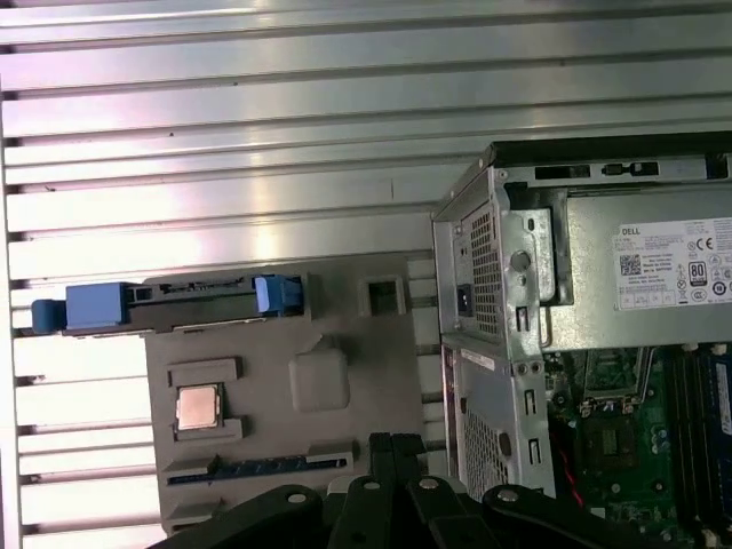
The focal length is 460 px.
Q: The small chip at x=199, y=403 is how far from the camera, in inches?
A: 14.0
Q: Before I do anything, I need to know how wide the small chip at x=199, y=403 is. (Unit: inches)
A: 1.3
